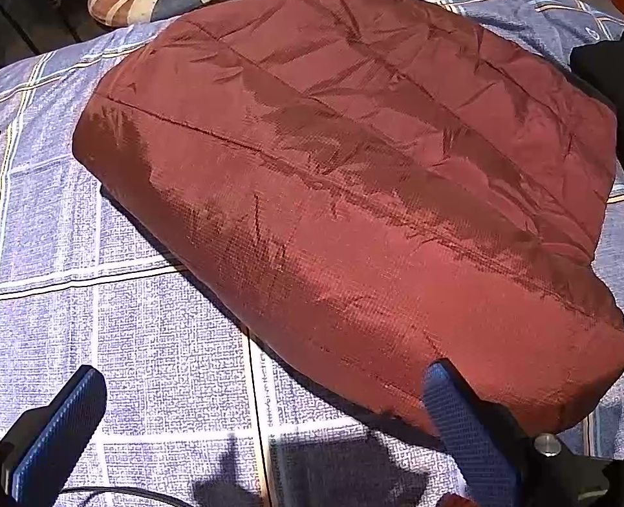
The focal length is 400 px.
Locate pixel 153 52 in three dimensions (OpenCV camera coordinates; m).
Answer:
(-0.122, -0.161, 0.270)

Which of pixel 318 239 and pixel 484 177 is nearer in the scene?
pixel 318 239

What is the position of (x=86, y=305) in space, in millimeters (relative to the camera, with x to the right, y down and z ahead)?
(-210, 50, 329)

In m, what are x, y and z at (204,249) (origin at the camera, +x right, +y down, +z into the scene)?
(-0.066, -0.002, 0.239)

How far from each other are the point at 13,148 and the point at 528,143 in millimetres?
590

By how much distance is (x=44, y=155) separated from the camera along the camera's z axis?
37.8 centimetres

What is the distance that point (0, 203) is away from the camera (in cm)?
35.9

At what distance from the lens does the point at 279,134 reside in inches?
9.47

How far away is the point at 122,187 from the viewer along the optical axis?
0.272 m

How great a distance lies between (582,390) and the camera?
7.40 inches

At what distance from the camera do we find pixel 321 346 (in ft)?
0.720

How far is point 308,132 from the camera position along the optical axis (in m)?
0.248

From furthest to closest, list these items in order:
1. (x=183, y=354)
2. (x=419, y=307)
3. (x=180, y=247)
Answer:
(x=183, y=354), (x=180, y=247), (x=419, y=307)

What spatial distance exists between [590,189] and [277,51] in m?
0.344

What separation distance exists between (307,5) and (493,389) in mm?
329

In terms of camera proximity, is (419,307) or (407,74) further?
(407,74)

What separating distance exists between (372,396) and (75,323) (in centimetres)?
27.7

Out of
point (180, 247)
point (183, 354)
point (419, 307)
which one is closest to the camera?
point (419, 307)

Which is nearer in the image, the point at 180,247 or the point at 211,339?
the point at 180,247

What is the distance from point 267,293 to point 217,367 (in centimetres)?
12.7

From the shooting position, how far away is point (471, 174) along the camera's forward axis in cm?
31.3

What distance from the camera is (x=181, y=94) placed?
25.5 centimetres

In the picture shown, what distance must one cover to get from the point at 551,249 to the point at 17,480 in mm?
378
